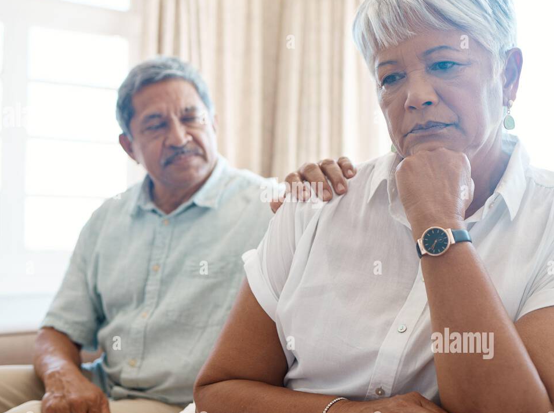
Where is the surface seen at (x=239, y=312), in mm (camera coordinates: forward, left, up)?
(1153, 67, -190)

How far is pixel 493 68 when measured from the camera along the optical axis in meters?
1.06

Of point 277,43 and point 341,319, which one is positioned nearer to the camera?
point 341,319

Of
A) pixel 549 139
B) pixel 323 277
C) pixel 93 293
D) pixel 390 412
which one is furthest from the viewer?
pixel 549 139

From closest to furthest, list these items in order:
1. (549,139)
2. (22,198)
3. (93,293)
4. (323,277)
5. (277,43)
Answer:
(323,277) → (93,293) → (549,139) → (22,198) → (277,43)

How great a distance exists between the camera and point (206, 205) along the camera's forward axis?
176 centimetres

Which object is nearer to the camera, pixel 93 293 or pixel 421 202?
pixel 421 202

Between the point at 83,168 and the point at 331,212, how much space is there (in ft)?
7.95

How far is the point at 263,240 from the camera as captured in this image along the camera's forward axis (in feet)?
4.04

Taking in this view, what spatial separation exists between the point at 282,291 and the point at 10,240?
2.39 metres

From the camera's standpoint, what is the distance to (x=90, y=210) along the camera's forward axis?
3.36 meters

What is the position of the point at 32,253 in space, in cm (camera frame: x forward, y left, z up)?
(319, 120, -23)

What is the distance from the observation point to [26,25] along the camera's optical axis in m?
3.18

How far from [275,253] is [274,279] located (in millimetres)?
52

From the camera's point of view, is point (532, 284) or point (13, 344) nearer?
point (532, 284)

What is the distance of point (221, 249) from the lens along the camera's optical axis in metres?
1.69

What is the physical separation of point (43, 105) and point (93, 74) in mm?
305

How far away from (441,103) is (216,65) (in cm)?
255

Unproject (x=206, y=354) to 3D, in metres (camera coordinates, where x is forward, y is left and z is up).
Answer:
(1.59, 0.17, -0.36)

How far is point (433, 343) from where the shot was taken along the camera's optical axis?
91cm

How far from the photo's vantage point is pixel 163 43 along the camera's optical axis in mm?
3254

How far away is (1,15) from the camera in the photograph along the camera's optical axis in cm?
313

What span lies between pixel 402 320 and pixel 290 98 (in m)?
2.59
